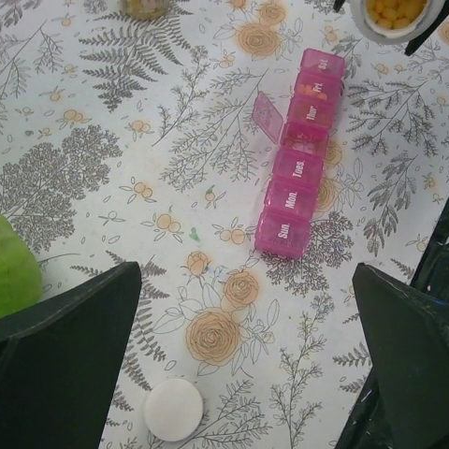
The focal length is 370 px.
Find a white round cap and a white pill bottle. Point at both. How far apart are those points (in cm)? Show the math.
White round cap: at (174, 407), depth ≈ 24.4 cm
White pill bottle: at (383, 36), depth ≈ 19.8 cm
Gap in the image plane ≈ 25.6 cm
Depth gap = 24.4 - 19.8 = 4.6 cm
Total distance = √(gap in the image plane² + depth gap²) = √(25.6² + 4.6²) = 26.0 cm
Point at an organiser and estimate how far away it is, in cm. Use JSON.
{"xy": [292, 191], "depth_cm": 29.0}
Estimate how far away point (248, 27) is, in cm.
37.3
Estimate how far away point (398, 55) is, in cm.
37.9
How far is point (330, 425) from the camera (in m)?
0.258
